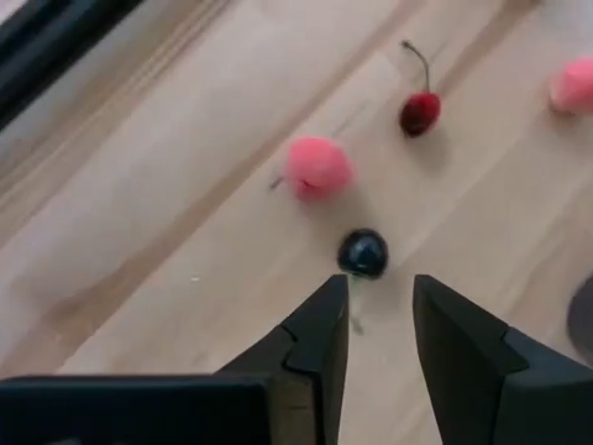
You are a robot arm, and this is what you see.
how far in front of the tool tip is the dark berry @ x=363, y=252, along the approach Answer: About 7.8 cm along the axis.
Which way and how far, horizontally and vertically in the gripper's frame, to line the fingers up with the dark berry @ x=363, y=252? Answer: Shift 0.4 cm to the left and 2.1 cm down.
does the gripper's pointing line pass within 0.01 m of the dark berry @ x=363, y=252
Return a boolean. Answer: False
